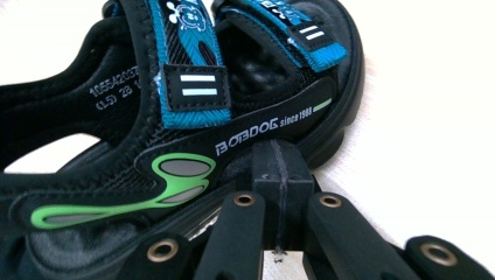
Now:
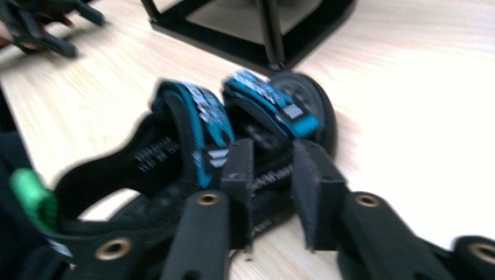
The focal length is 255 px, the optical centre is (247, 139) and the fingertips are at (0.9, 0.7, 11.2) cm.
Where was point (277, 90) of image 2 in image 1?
[289, 5]
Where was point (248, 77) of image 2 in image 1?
out of view
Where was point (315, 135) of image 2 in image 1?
[339, 73]
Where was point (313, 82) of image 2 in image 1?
[339, 5]
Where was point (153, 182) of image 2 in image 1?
[119, 127]
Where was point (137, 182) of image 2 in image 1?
[96, 126]
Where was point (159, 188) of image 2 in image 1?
[126, 134]
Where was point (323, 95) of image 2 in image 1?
[351, 24]
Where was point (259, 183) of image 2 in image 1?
[254, 129]
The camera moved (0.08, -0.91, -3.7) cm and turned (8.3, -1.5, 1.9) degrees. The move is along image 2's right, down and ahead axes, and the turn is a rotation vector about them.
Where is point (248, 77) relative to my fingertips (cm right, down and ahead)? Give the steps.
In image 1: out of view, so can't triangulate
Depth ≈ 16.1 cm
Right of the camera = (x - centre x) * depth / focal length = (248 - 247) * 16.1 / 255 = 0.1 cm
Down from the camera = (y - centre y) * depth / focal length = (77 - 139) * 16.1 / 255 = -3.9 cm
Offset = (right, down, depth) - fingertips = (0.1, -3.9, 16.1) - (0.9, 0.7, 11.2) = (-0.8, -4.6, 4.9) cm
Would closing now pinch that exact spot? no
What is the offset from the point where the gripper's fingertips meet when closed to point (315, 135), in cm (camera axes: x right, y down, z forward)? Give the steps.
In image 1: (339, 73)
Lens distortion: small
With the camera's turn undone = (339, 73) rotated by (-8.3, 1.5, -1.9) degrees = (342, 108)
Disparity in x = 342 - 315 = 27 px
Pixels from centre = 342 - 247 = 95 px
Depth = (focal length * move right - pixels from centre * move ahead) / disparity = (255 * 0.08 - 95 * (-3.7)) / 27 = (20.4 - (-351.5)) / 27 = 371.9 / 27 = 13.8 cm
Right of the camera = (x - centre x) * depth / focal length = (315 - 247) * 13.8 / 255 = 3.7 cm
Down from the camera = (y - centre y) * depth / focal length = (135 - 139) * 13.8 / 255 = -0.2 cm
Offset = (right, down, depth) - fingertips = (3.7, -0.2, 13.8) - (0.9, 0.7, 11.2) = (2.8, -0.9, 2.6) cm
Would closing now pinch that exact spot? no
